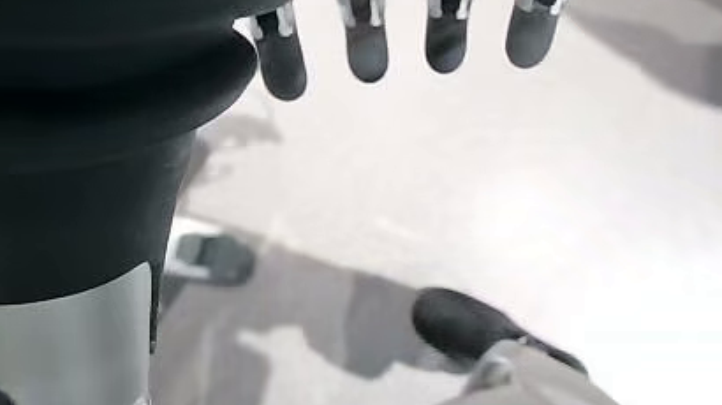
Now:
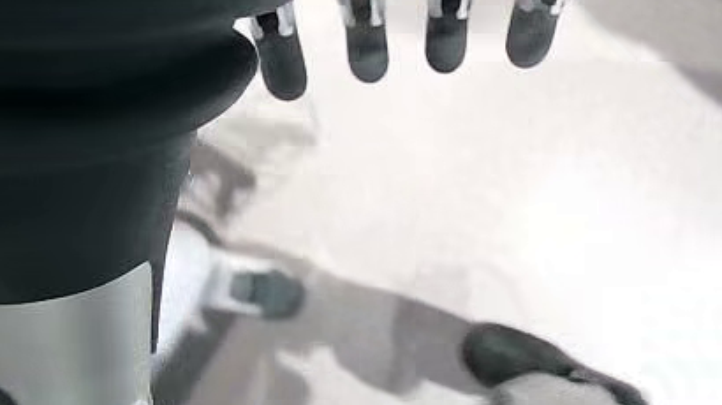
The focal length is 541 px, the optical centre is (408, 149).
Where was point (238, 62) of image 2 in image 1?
on the gripper
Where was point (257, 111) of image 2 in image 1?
hidden
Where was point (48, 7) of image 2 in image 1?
on the gripper
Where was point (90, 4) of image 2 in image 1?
on the gripper
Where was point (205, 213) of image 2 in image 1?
hidden
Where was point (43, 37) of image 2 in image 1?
on the gripper
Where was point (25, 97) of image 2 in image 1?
on the gripper
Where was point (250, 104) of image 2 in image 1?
hidden
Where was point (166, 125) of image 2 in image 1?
on the gripper
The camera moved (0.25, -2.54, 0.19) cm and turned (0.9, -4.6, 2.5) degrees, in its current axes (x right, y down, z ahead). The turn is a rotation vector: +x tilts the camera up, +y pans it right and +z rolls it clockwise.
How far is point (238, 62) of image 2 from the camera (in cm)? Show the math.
In image 1: it moves with the camera, so can't triangulate
Depth by eye ~ 7.2 cm
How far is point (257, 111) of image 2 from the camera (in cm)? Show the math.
In image 1: hidden, so can't triangulate
Depth by eye ~ 69.4 cm
